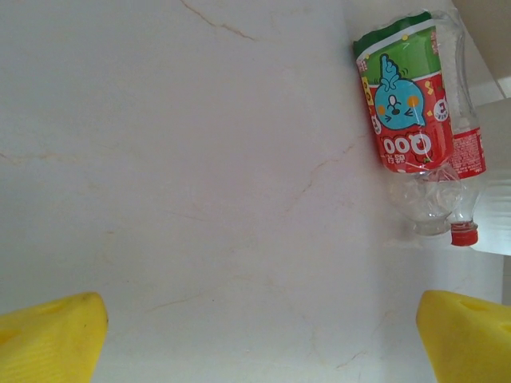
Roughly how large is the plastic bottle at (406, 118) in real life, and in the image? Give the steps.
True size ≈ 19.2 cm
Edge pixels: (392, 22), (425, 234)
Size in pixels = √((425 − 392)² + (234 − 22)²) = 215 px
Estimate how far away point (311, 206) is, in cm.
23.5
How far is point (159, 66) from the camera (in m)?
0.163
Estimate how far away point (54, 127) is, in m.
0.132
